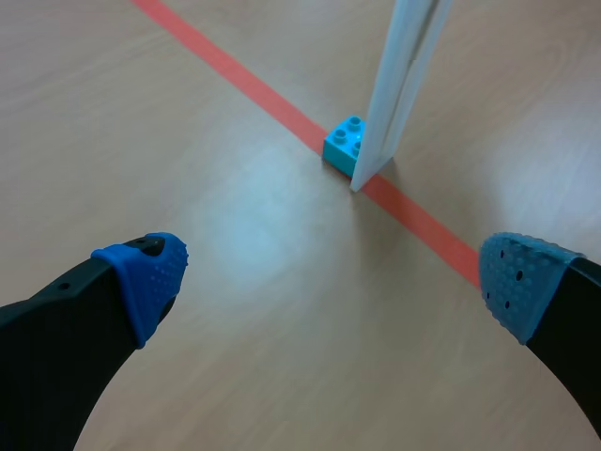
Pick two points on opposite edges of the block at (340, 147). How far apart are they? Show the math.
Actual size ≈ 3.4 cm
Endpoints: (336, 167), (348, 117)
Size in pixels = √((348 − 336)² + (167 − 117)²) = 51 px
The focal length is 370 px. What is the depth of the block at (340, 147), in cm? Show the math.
Distance from the camera = focal length × actual size / size in pixels = 370 × 3.4 / 51 = 24.7 cm
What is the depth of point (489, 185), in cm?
25.6
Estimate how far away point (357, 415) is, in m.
0.190
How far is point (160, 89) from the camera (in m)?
0.275
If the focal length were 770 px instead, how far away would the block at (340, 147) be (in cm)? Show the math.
Distance from the camera = focal length × actual size / size in pixels = 770 × 3.4 / 51 = 51.3 cm
